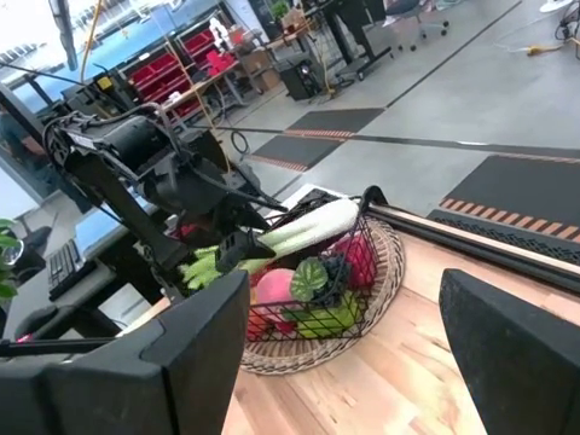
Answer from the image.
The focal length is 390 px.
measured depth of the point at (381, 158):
320 centimetres.
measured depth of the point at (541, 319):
7 centimetres.
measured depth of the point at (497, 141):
250 centimetres.
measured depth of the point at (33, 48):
431 centimetres.
